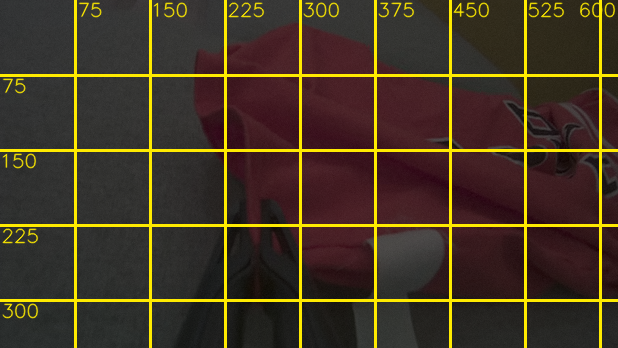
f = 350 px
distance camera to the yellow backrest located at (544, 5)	749 millimeters
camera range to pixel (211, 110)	141 millimeters
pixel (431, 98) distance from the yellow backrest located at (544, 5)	696 millimeters
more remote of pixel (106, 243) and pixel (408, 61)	pixel (408, 61)
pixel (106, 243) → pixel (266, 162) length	62 millimeters
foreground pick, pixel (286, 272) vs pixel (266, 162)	pixel (286, 272)
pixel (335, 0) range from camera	593 millimeters
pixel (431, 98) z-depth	244 millimeters
